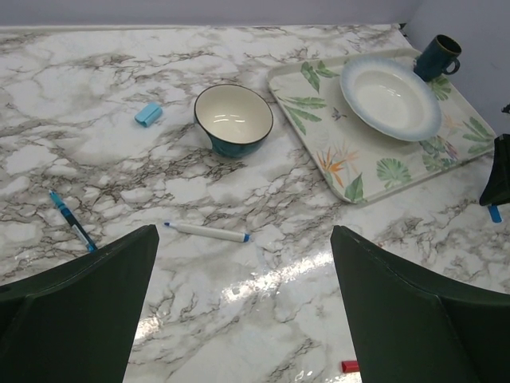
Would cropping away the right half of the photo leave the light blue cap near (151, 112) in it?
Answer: yes
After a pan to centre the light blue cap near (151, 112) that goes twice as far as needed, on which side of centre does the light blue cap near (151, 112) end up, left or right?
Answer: right
